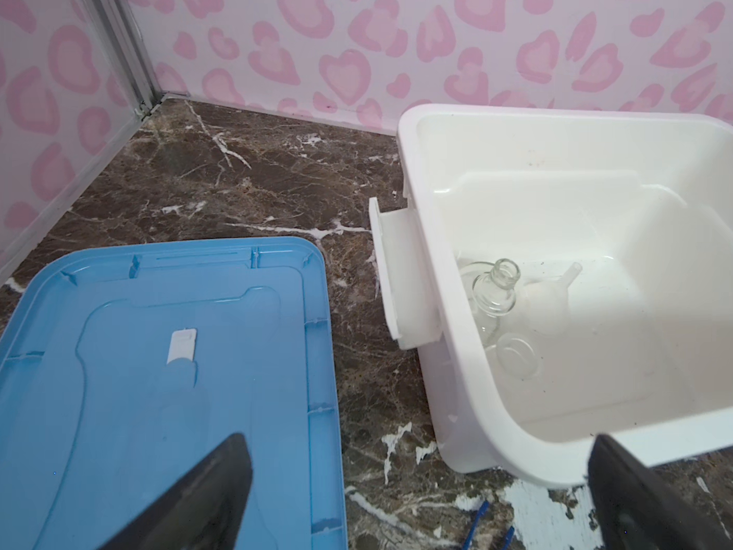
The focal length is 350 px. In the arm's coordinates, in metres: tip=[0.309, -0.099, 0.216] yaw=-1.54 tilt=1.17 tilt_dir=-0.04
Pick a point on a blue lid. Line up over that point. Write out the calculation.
Blue lid: at (90, 420)
Where the gripper would land: (363, 527)
Offset right in the picture ≈ -0.206 m
Offset up in the picture ≈ 0.059 m
Picture right, in the arm's axes = (cos(yaw), sin(yaw)) = (cos(-1.54), sin(-1.54)) = (0.031, -1.000)
Picture up, in the arm's axes = (-sin(yaw), cos(yaw)) = (1.000, 0.031)
Move = offset right × picture right + offset up × picture up = -0.206 × (0.031, -1.000) + 0.059 × (1.000, 0.031) = (0.053, 0.208) m
Goal = tip + move = (0.309, -0.099) + (0.053, 0.208) = (0.362, 0.109) m
Length of the move = √(0.053² + 0.208²) = 0.215 m
Lined up to begin with (within 0.02 m)? 0.215 ≥ 0.02, so no
